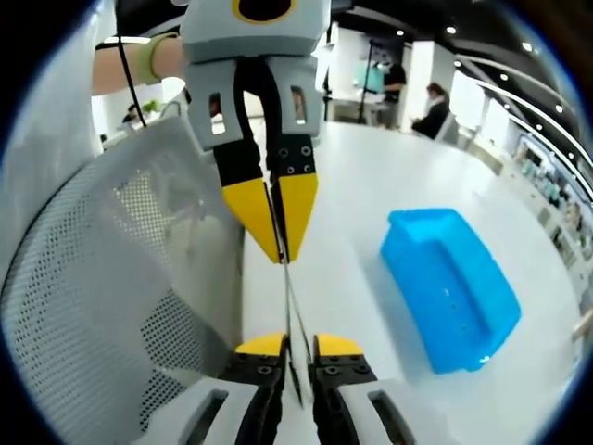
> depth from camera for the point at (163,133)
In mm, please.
145 mm.
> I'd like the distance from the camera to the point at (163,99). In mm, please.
2163 mm.
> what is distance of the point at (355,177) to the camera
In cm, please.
33.9 cm.
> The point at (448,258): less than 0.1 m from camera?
No.
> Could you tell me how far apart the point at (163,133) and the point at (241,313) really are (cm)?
19.4 cm.
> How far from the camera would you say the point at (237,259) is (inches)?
8.6 in.
